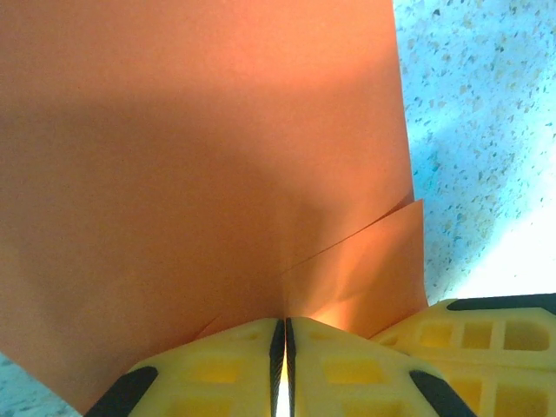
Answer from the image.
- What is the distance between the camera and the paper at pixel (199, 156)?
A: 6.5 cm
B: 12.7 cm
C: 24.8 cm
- A
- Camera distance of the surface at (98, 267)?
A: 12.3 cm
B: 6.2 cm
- B
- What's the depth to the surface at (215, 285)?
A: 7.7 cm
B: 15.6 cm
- A
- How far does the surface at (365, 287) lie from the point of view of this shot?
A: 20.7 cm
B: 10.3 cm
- B
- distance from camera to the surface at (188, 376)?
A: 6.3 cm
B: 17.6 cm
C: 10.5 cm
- A
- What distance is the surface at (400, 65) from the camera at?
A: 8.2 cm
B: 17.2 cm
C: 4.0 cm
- A
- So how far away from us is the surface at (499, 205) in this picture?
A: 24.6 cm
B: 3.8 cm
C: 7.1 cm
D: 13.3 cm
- D
